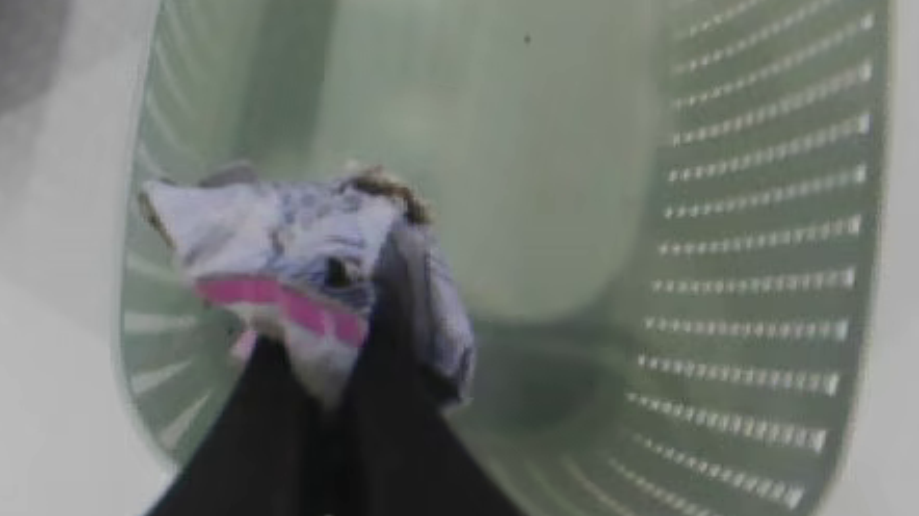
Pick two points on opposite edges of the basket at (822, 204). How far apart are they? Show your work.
Physical size ≈ 15.7 cm
Edge pixels: (138, 114), (887, 139)
Size in pixels = √((887 - 138)² + (139 - 114)²) = 749 px
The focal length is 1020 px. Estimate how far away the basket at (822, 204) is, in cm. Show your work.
Distance from the camera = focal length × physical size / size in pixels = 1020 × 15.7 / 749 = 21.4 cm
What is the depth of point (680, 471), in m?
0.244
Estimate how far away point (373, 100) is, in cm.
29.9
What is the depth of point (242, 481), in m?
0.084
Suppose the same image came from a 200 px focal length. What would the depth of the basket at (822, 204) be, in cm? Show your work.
Distance from the camera = focal length × physical size / size in pixels = 200 × 15.7 / 749 = 4.2 cm
